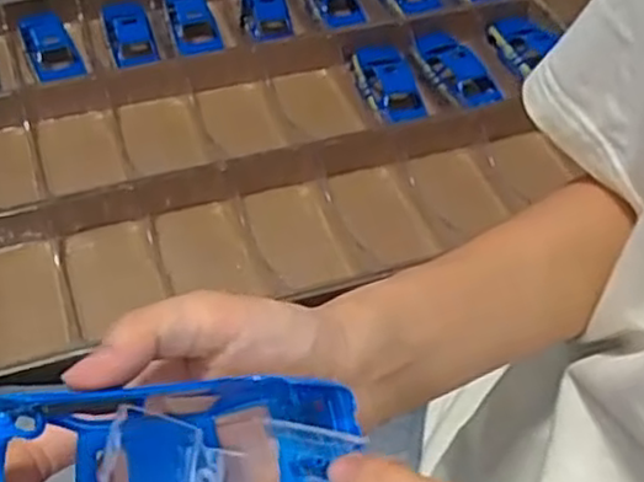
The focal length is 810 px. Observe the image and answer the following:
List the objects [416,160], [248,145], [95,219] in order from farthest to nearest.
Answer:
[248,145], [416,160], [95,219]

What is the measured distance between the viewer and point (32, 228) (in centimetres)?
67.8

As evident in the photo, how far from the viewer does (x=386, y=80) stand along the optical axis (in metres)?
0.83

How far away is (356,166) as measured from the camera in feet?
2.55

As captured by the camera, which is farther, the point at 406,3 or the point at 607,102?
the point at 406,3

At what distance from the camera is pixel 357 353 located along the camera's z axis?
0.28 m

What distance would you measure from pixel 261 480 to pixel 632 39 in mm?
224

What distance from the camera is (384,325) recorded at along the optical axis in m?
0.29

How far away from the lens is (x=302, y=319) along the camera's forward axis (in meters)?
0.26

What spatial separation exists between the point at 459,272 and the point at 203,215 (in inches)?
17.07

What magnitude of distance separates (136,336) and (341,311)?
3.04 inches

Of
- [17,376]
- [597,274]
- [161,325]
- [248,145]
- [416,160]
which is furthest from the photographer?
[248,145]

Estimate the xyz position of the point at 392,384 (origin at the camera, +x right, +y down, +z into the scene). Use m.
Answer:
(0.023, 0.049, 0.290)

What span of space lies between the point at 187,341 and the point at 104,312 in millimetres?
449

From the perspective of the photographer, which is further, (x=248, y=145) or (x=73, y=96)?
(x=248, y=145)

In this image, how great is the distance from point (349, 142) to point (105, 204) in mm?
230

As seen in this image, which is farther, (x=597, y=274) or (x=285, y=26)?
(x=285, y=26)

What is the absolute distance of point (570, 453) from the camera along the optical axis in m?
0.37

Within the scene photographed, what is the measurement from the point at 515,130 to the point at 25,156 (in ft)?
1.57

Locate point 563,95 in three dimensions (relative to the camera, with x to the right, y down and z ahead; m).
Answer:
(0.107, -0.066, 0.378)

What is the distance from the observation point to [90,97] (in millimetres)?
769

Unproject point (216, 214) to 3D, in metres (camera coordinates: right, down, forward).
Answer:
(-0.097, -0.024, 0.734)

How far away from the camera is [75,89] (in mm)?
757
